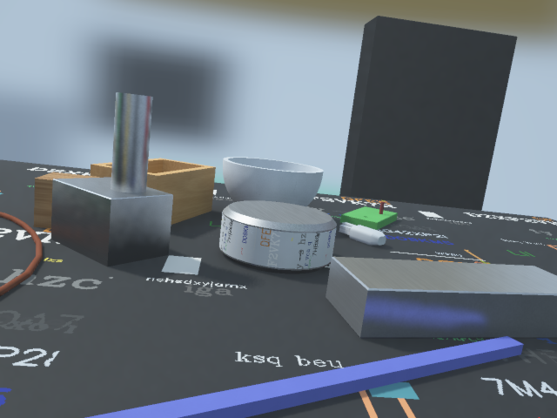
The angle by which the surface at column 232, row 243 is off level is 90 deg.
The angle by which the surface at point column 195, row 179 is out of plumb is 0 deg.
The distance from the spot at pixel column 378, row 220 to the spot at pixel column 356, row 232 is 76 mm.
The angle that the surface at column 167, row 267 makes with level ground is 0 deg.
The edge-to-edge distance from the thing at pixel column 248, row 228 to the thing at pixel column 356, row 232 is 64 mm.
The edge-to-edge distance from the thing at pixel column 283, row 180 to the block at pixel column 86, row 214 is 120 mm.
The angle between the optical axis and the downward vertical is 79 deg.
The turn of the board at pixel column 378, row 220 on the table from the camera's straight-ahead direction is 27 deg.
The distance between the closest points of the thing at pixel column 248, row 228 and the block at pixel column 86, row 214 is 37 mm.
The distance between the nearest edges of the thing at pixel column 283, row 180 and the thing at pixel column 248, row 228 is 48 mm.
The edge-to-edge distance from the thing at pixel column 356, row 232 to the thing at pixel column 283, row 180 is 40 mm.
